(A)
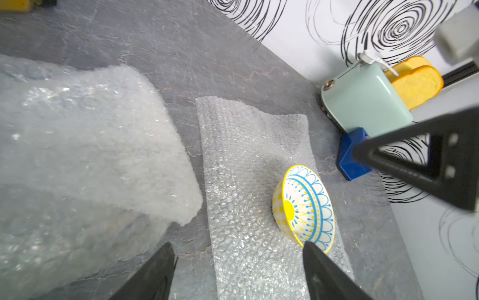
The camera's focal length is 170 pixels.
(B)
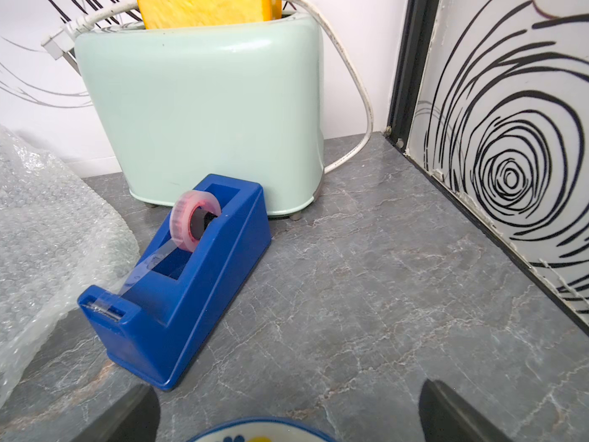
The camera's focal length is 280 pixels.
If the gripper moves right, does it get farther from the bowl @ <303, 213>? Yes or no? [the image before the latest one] no
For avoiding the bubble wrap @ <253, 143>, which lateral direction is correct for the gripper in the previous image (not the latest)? left
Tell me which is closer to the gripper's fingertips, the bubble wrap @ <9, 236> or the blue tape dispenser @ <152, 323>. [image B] the blue tape dispenser
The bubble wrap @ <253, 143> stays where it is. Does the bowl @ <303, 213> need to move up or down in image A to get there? up
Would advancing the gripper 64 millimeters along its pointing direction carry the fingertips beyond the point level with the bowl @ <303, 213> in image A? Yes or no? no
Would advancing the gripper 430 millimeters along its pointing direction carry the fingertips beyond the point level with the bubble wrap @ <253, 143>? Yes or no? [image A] yes
